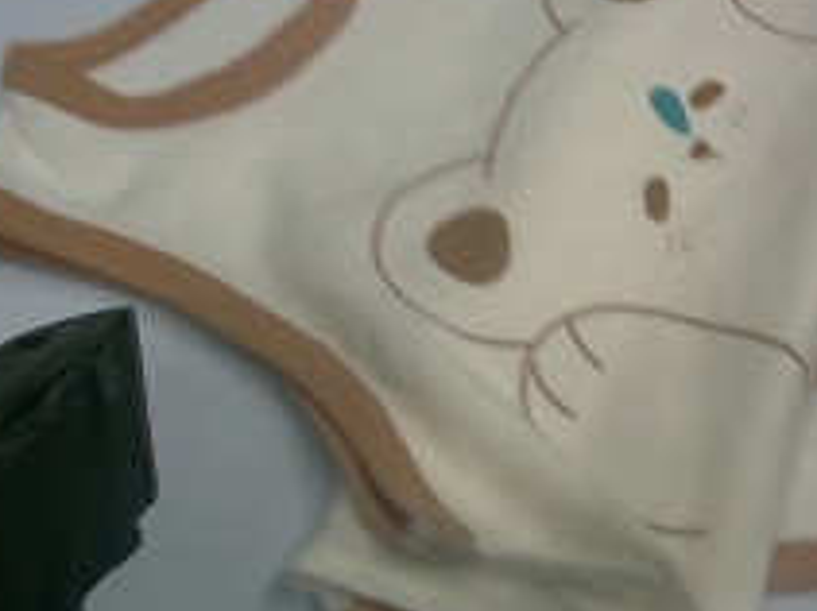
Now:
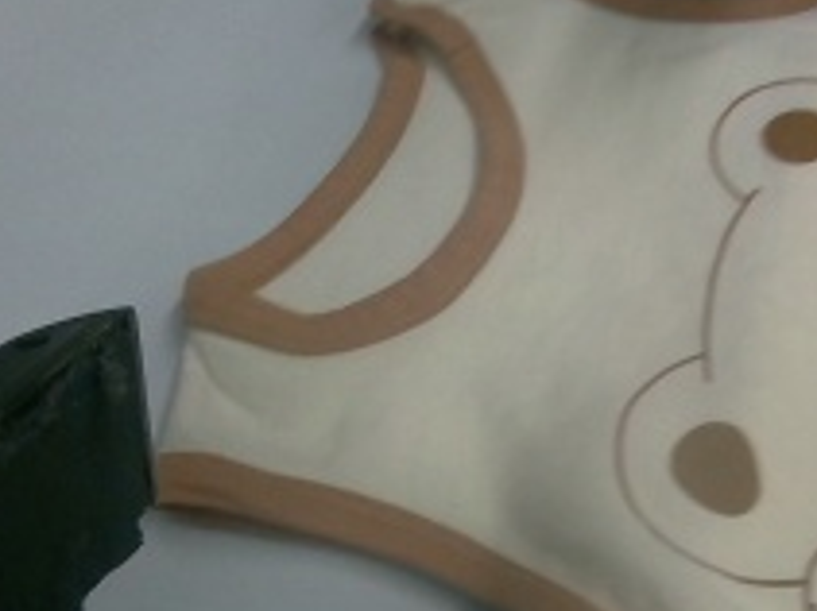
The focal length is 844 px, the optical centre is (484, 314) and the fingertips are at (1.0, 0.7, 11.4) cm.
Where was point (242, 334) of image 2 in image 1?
[58, 102]
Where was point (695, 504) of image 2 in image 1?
[440, 272]
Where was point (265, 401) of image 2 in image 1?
[66, 158]
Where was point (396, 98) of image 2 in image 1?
out of view
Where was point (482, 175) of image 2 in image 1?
out of view
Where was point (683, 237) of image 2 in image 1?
[497, 57]
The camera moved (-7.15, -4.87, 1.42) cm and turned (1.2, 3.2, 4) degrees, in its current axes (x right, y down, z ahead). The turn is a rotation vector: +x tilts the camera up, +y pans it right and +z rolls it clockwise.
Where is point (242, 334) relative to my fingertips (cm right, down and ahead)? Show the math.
Same point in image 1: (58, 102)
Lens distortion: small
With the camera's turn undone = (58, 102) rotated by (-1.2, -3.2, -4) degrees = (-14, 147)
Disparity in x = -14 - 242 = -256 px
Pixels from centre = -14 - 484 = -498 px
Depth = (focal length * move right - pixels from centre * move ahead) / disparity = (844 * (-7.15) - (-498) * 1.42) / (-256) = (-6034.6 - (-707.16)) / (-256) = -5327.44 / (-256) = 20.8 cm
Right of the camera = (x - centre x) * depth / focal length = (242 - 484) * 20.8 / 844 = -6.0 cm
Down from the camera = (y - centre y) * depth / focal length = (334 - 314) * 20.8 / 844 = 0.5 cm
Offset = (right, down, depth) - fingertips = (-6.0, 0.5, 20.8) - (1.0, 0.7, 11.4) = (-7.0, -0.2, 9.4) cm
Between the fingers? no
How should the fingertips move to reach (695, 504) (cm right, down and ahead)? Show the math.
Same point in image 1: (440, 272)
Lens distortion: small
With the camera's turn undone = (440, 272) rotated by (-1.2, -3.2, -4) degrees = (390, 294)
Disparity in x = 390 - 695 = -305 px
Pixels from centre = 390 - 484 = -94 px
Depth = (focal length * move right - pixels from centre * move ahead) / disparity = (844 * (-7.15) - (-94) * 1.42) / (-305) = (-6034.6 - (-133.48)) / (-305) = -5901.12 / (-305) = 19.3 cm
Right of the camera = (x - centre x) * depth / focal length = (695 - 484) * 19.3 / 844 = 4.8 cm
Down from the camera = (y - centre y) * depth / focal length = (504 - 314) * 19.3 / 844 = 4.3 cm
Offset = (right, down, depth) - fingertips = (4.8, 4.3, 19.3) - (1.0, 0.7, 11.4) = (3.8, 3.6, 7.9) cm
Between the fingers? no
